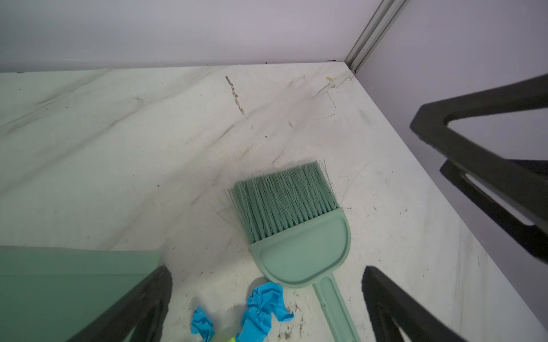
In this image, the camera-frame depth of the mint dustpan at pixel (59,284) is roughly 0.141 m.
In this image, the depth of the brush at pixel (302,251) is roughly 0.204 m.
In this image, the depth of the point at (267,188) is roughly 0.219 m.
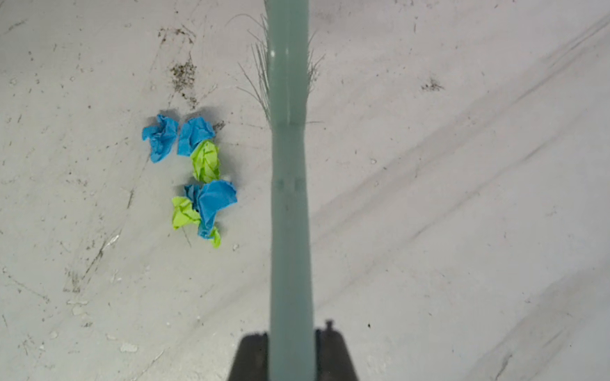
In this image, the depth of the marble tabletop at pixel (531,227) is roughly 0.314 m.
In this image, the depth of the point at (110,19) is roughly 0.269 m.
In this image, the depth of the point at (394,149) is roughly 0.298 m.
